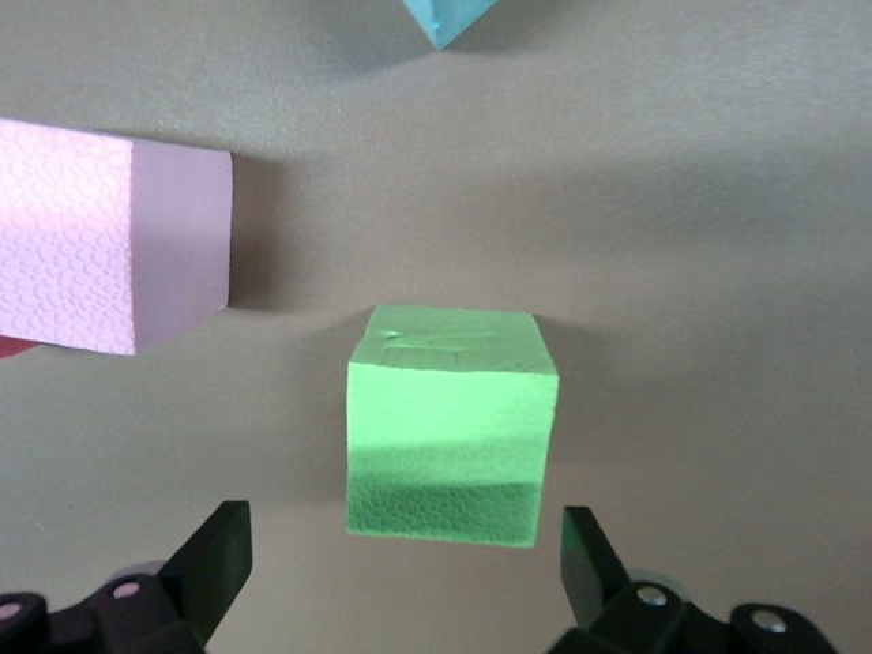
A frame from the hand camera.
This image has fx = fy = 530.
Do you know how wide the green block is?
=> 0.06m.
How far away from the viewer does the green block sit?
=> 0.15m.
